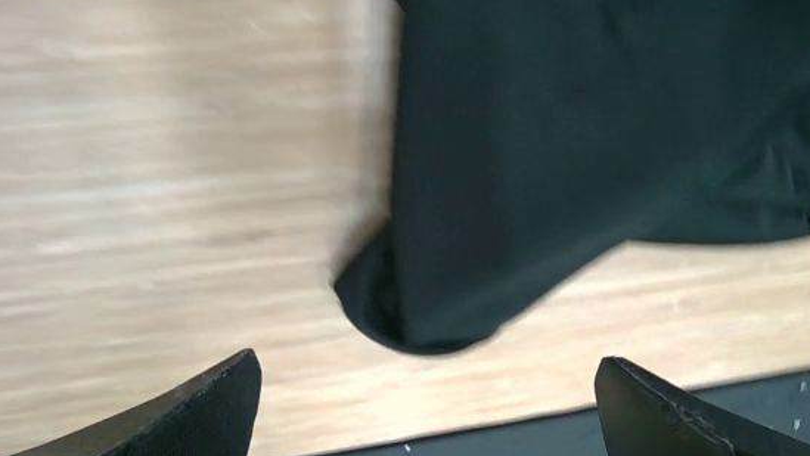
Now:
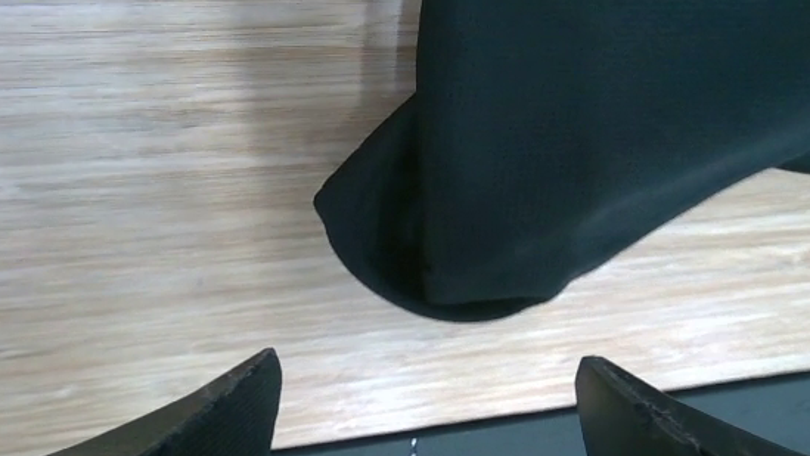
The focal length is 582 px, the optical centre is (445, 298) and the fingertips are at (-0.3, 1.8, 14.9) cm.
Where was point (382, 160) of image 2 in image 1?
[374, 258]
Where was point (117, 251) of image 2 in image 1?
[202, 321]
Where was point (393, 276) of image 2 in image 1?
[382, 328]
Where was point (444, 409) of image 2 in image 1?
[427, 422]
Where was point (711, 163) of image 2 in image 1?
[595, 233]
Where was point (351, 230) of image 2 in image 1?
[355, 302]
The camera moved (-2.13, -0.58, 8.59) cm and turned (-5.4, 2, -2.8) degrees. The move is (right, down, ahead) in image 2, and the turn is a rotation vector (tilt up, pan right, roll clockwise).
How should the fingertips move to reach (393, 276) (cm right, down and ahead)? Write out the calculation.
In image 1: (382, 328)
Lens distortion: small
Corrected for the turn = (382, 328) rotated by (5.4, -2, 2.8) degrees = (361, 270)
Disparity in x = 361 - 393 = -32 px
Pixels from centre = 361 - 445 = -84 px
Depth = (focal length · move right - pixels from centre · move ahead) / disparity = (582 · (-2.13) - (-84) · 8.59) / (-32) = (-1239.66 - (-721.56)) / (-32) = -518.1 / (-32) = 16.2 cm
Right of the camera = (x - centre x) · depth / focal length = (393 - 445) · 16.2 / 582 = -1.4 cm
Down from the camera = (y - centre y) · depth / focal length = (276 - 298) · 16.2 / 582 = -0.6 cm
From the fingertips = (right, down, depth) - fingertips = (-1.4, -0.6, 16.2) - (-0.3, 1.8, 14.9) = (-1.1, -2.4, 1.3) cm
Between the fingers? no
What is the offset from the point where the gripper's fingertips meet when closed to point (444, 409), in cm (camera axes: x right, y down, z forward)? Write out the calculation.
In image 1: (427, 422)
Lens distortion: small
Corrected for the turn = (427, 422) rotated by (5.4, -2, 2.8) degrees = (402, 364)
Disparity in y = 364 - 409 = -45 px
Pixels from centre = 364 - 298 = 66 px
Depth = (focal length · move down - pixels from centre · move ahead) / disparity = (582 · (-0.58) - 66 · 8.59) / (-45) = (-337.56 - 566.94) / (-45) = -904.5 / (-45) = 20.1 cm
Right of the camera = (x - centre x) · depth / focal length = (444 - 445) · 20.1 / 582 = 0.0 cm
Down from the camera = (y - centre y) · depth / focal length = (409 - 298) · 20.1 / 582 = 3.8 cm
From the fingertips = (right, down, depth) - fingertips = (0.0, 3.8, 20.1) - (-0.3, 1.8, 14.9) = (0.3, 2.0, 5.2) cm
Between the fingers? no
